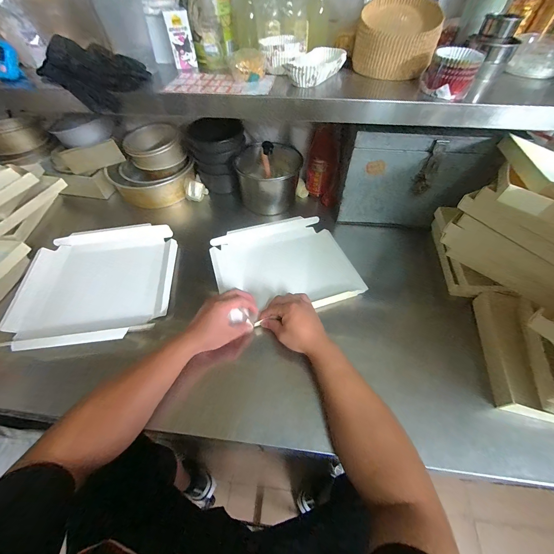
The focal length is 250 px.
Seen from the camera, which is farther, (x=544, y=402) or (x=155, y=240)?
(x=155, y=240)

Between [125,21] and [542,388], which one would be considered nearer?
[542,388]

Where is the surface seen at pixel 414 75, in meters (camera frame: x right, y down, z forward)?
(0.268, -0.392, 0.489)

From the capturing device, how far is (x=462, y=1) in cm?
51.6

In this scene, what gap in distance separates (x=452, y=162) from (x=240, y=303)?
54.8cm

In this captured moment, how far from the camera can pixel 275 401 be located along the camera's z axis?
1.470 feet

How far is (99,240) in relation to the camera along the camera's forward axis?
0.67m

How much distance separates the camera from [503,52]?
1.546 feet

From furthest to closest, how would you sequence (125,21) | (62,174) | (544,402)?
(62,174) → (125,21) → (544,402)

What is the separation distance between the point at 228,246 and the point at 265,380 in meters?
0.34

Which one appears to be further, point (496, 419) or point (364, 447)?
point (496, 419)

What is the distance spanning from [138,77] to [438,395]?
0.83 metres

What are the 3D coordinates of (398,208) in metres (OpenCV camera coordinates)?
(0.315, -0.178, 0.651)

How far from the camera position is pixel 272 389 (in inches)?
18.11

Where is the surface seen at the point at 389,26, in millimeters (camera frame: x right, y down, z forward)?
(217, -484, 486)

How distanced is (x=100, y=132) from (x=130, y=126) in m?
0.09

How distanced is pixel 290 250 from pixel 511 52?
0.56 m

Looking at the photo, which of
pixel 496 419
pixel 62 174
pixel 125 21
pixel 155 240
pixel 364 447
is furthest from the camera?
pixel 62 174

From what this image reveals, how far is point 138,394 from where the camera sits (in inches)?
15.80

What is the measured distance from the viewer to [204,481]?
92.1 cm

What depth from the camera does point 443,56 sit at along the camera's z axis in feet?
1.36

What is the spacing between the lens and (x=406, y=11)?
1.599ft

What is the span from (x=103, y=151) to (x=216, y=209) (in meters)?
0.35
